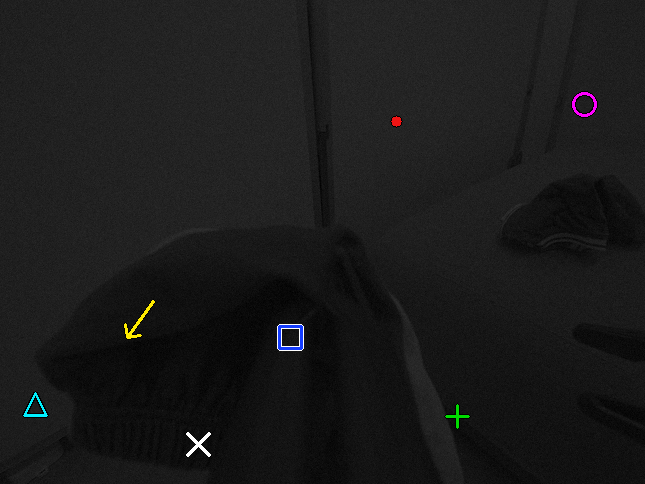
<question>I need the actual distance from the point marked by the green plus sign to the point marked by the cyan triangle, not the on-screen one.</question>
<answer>It comes to 74.3cm.</answer>
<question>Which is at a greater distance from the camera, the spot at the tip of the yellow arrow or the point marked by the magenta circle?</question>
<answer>I think the point marked by the magenta circle.</answer>
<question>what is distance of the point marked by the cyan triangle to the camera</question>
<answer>Estimated at 58.0cm.</answer>
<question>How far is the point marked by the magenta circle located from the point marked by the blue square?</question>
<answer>Roughly 159.9cm in a straight line.</answer>
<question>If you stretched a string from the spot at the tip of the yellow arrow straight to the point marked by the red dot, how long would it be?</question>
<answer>Roughly 94.4cm.</answer>
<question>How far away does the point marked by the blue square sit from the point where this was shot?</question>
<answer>Its depth is about 7.0cm.</answer>
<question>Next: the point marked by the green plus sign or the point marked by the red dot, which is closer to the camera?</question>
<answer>the point marked by the green plus sign</answer>
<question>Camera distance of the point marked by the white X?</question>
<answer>About 10.2cm.</answer>
